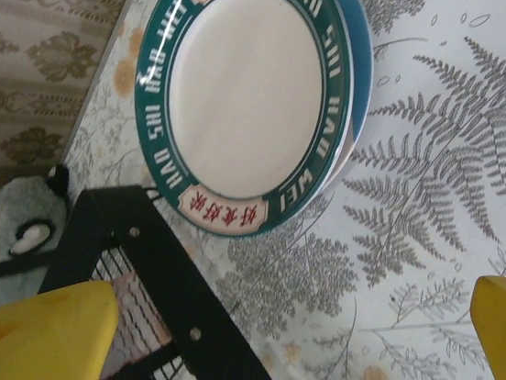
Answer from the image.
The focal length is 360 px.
Input: So if I just push forward from here, do I pass within 0.8 inches of the plate @ (243, 91)? Answer in JSON.
Output: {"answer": false}
Input: what is distance of the plate @ (243, 91) to the camera
(Unit: inches) No need to be exact. Answer in JSON.
Output: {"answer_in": 10}
